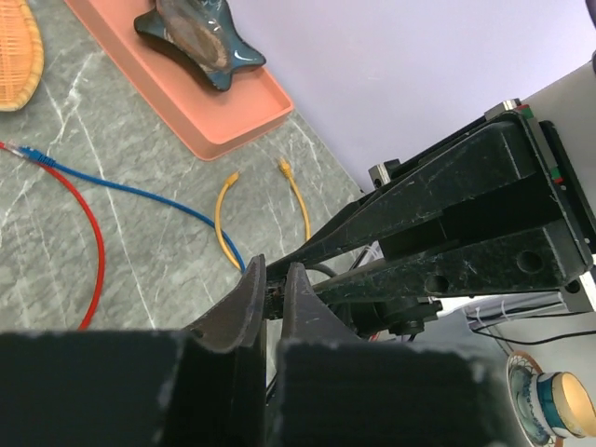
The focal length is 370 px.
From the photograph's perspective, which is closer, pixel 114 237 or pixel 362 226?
pixel 362 226

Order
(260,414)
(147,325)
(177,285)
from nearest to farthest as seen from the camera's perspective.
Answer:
(260,414) → (147,325) → (177,285)

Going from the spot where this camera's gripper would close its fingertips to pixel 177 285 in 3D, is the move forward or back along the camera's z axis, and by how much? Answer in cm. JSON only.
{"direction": "forward", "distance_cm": 28.2}

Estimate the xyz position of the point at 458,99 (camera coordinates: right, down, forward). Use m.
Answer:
(0.276, -0.216, 0.616)

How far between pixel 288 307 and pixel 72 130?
0.448 m

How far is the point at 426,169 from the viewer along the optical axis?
0.451 ft

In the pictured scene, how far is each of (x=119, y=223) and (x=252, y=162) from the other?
0.239 m

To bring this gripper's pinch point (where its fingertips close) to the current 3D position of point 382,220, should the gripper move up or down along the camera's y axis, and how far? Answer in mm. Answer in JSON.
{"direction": "up", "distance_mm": 20}

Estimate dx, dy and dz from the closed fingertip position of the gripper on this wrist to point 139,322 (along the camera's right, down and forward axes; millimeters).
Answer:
(-163, 86, 240)

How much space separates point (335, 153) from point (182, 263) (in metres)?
0.453

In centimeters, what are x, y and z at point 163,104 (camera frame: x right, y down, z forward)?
(-18.5, -16.8, 50.4)

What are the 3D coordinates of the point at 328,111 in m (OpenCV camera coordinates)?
(0.065, -0.235, 0.746)

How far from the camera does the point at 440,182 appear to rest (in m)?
0.136

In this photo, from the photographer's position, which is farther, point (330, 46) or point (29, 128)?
point (330, 46)

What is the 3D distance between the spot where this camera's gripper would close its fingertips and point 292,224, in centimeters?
43.8

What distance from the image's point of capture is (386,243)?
0.597 ft

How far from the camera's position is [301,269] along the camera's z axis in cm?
13.1

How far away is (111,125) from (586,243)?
0.498m

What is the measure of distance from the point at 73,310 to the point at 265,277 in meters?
0.323

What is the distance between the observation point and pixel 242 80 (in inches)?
24.94

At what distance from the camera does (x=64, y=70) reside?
0.455 m

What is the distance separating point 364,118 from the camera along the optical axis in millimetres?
717

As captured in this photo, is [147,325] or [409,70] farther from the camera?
[409,70]

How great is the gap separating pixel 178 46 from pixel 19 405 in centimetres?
57.4

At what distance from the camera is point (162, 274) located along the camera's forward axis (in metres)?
0.426

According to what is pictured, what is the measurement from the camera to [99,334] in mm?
34

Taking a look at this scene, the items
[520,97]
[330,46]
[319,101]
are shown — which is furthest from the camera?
[319,101]
